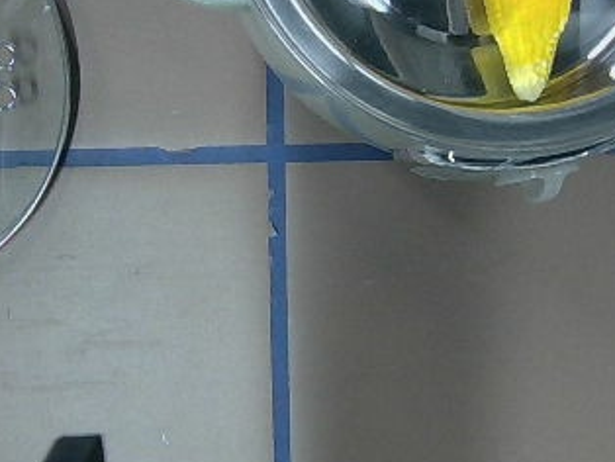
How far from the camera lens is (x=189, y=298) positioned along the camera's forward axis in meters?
0.51

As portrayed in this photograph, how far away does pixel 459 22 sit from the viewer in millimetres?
456

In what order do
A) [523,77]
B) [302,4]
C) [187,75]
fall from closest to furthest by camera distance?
1. [302,4]
2. [523,77]
3. [187,75]

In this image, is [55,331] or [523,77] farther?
[55,331]

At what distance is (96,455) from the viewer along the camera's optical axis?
0.14 meters

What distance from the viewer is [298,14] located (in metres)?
0.36

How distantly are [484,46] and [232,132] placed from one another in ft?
0.46

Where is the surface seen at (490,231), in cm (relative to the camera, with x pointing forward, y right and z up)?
(50.9, 10.2, -0.1)

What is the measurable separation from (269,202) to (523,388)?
0.589 feet

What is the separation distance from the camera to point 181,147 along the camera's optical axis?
498 millimetres

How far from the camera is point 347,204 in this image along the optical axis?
505mm

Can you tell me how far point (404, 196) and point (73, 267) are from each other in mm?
186

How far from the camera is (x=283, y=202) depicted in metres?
0.50

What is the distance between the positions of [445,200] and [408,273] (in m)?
0.04

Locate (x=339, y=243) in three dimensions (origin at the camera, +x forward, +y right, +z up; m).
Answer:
(0.507, 0.018, -0.007)

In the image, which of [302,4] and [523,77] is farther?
[523,77]

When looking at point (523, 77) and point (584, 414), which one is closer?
point (523, 77)

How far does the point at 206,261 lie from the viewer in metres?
0.51

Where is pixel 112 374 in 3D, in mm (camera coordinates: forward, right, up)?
(512, -109, -81)

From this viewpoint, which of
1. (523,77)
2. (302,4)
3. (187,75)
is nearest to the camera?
(302,4)

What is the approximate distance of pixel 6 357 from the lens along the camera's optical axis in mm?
509

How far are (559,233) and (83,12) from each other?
28.6 centimetres

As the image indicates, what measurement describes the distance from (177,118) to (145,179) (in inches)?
1.47
